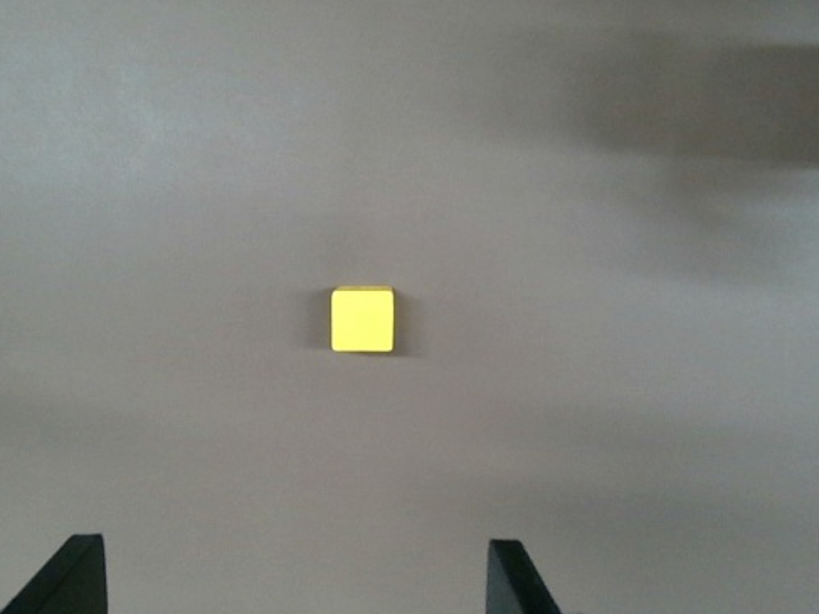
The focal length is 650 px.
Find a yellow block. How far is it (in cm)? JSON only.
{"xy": [362, 322], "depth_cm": 53.3}
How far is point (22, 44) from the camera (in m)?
0.570
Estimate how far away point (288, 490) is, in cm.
61.0
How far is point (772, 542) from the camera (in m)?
0.585
